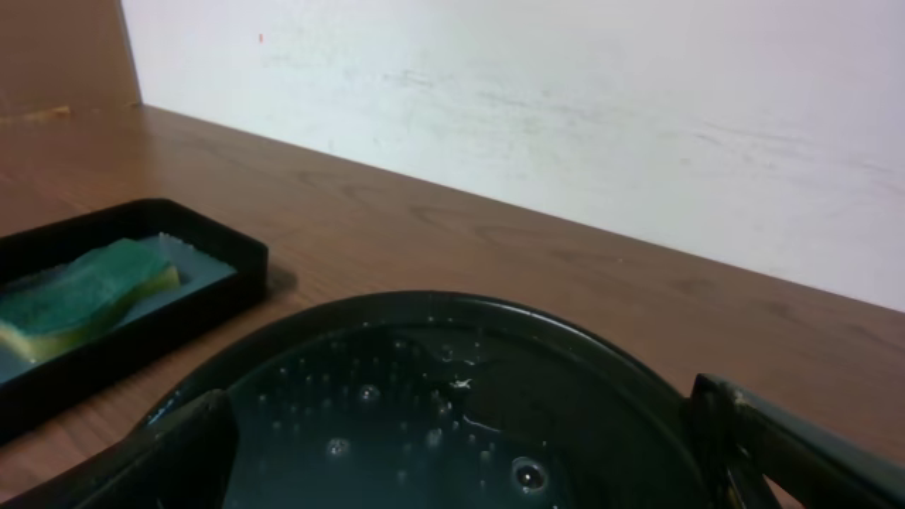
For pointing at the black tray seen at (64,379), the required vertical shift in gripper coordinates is down.
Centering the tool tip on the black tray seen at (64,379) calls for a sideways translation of 23.2 centimetres to the left.
